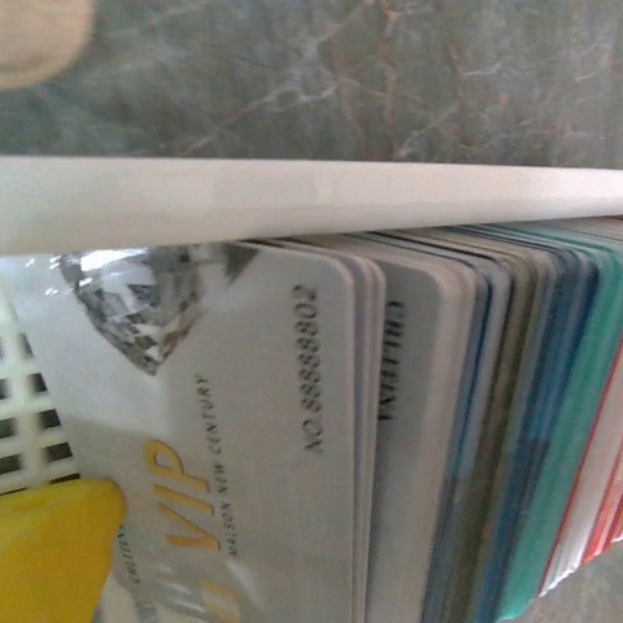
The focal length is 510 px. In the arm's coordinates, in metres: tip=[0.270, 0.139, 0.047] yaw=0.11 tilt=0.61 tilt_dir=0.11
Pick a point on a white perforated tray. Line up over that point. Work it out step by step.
White perforated tray: at (340, 200)
Spot straight below the gripper: (372, 498)
Error right in the picture ≈ -0.005 m
Error up in the picture ≈ 0.057 m
Picture right, in the arm's axes = (cos(yaw), sin(yaw)) = (cos(0.11), sin(0.11)) = (0.994, 0.110)
Picture up, in the arm's axes = (-sin(yaw), cos(yaw)) = (-0.110, 0.994)
Move = error right * picture right + error up * picture up = -0.005 * (0.994, 0.110) + 0.057 * (-0.110, 0.994) = (-0.011, 0.056) m
Target = tip + move = (0.270, 0.139) + (-0.011, 0.056) = (0.259, 0.195) m
Distance to move = sqrt((-0.011)^2 + 0.056^2) = 0.057 m
Already lined up (within 0.02 m)? 0.057 >= 0.02, so no
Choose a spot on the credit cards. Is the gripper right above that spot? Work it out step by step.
Credit cards: at (469, 430)
Spot straight below the gripper: (372, 498)
Error right in the picture ≈ 0.005 m
Error up in the picture ≈ 0.026 m
Picture right, in the arm's axes = (cos(yaw), sin(yaw)) = (cos(0.11), sin(0.11)) = (0.994, 0.110)
Picture up, in the arm's axes = (-sin(yaw), cos(yaw)) = (-0.110, 0.994)
Move = error right * picture right + error up * picture up = 0.005 * (0.994, 0.110) + 0.026 * (-0.110, 0.994) = (0.002, 0.026) m
Target = tip + move = (0.270, 0.139) + (0.002, 0.026) = (0.272, 0.165) m
Distance to move = sqrt(0.002^2 + 0.026^2) = 0.026 m
Lined up (within 0.02 m)? 0.026 >= 0.02, so no
